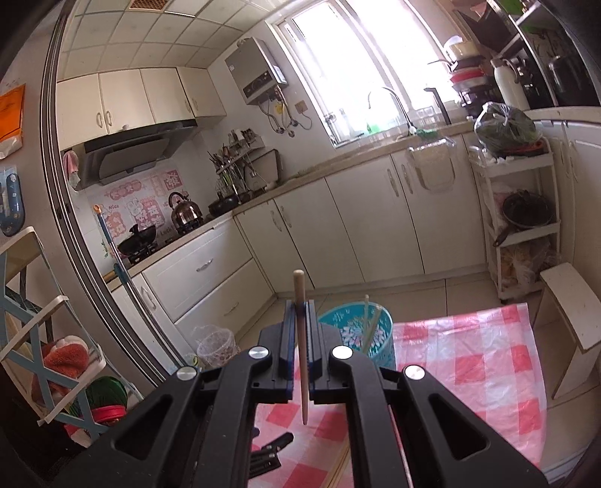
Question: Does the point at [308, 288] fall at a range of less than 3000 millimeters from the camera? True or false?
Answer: True.

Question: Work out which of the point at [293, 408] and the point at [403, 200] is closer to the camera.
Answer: The point at [293, 408].

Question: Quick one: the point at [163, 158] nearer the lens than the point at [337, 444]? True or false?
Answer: False.

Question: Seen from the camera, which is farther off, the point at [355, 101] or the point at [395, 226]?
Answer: The point at [355, 101].

